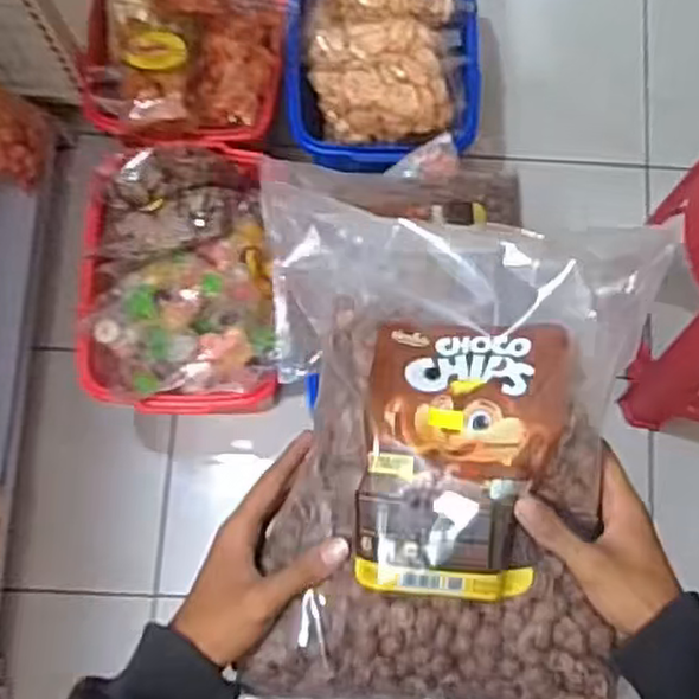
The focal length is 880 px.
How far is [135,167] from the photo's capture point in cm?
134.9

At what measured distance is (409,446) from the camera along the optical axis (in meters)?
0.508

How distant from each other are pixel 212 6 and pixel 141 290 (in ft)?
1.485

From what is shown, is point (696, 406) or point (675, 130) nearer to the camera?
point (696, 406)

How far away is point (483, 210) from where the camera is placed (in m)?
1.177

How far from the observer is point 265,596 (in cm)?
51.6

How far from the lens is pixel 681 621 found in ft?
1.632

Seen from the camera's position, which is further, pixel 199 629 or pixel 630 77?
pixel 630 77

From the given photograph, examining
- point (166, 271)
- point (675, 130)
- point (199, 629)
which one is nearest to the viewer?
point (199, 629)

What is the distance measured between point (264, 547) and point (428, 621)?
0.120m

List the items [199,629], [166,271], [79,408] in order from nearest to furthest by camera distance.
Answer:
[199,629] < [166,271] < [79,408]

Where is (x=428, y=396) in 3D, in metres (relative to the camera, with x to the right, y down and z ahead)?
(0.048, 0.029, 0.531)

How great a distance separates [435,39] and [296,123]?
0.254 metres

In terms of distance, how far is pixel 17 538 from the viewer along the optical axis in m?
1.457

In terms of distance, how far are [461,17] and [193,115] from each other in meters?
0.464

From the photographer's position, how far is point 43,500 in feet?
4.833

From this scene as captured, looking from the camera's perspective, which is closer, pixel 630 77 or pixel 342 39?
pixel 342 39

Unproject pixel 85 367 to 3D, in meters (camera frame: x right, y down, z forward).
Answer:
(-0.392, 0.030, 1.358)

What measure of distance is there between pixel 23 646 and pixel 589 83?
1477 millimetres

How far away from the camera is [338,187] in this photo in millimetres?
1141

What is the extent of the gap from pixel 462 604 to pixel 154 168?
0.995 m

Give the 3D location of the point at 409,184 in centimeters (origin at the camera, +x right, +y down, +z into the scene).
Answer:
(8.0, -21.6, 117.7)

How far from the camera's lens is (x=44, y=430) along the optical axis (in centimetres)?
148.2
